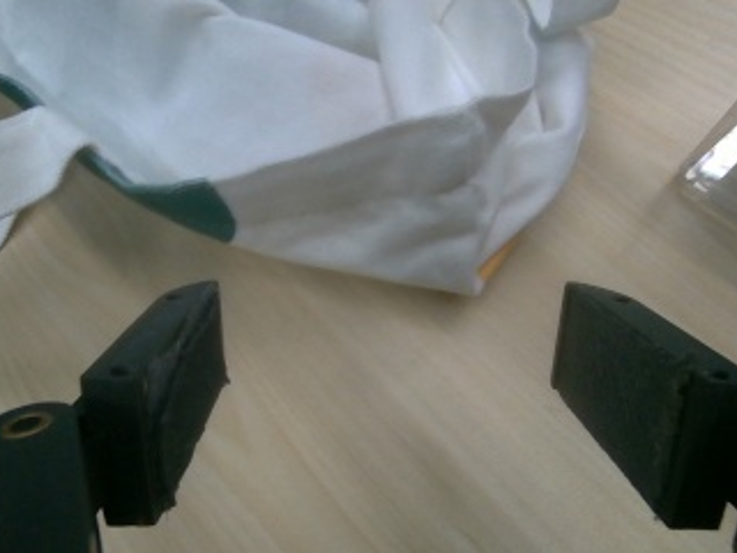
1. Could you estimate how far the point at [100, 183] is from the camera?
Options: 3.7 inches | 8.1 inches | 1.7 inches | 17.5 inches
8.1 inches
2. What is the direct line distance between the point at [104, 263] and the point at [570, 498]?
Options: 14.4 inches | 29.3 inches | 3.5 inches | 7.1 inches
7.1 inches
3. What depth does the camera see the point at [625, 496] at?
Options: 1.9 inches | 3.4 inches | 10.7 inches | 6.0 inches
6.0 inches
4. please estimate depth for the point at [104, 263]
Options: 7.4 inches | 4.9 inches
7.4 inches
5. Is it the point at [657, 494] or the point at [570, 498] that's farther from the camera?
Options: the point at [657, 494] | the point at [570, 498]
the point at [570, 498]
